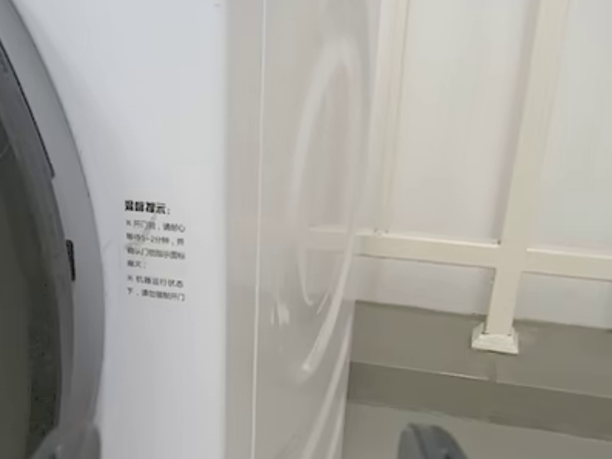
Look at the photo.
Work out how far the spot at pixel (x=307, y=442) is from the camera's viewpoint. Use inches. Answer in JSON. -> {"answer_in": 22.2}
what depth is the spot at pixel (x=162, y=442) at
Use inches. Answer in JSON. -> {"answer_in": 14.1}
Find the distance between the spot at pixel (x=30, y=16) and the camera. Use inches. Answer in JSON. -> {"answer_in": 12.5}
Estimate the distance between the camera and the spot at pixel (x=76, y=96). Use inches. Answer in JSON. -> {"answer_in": 12.7}
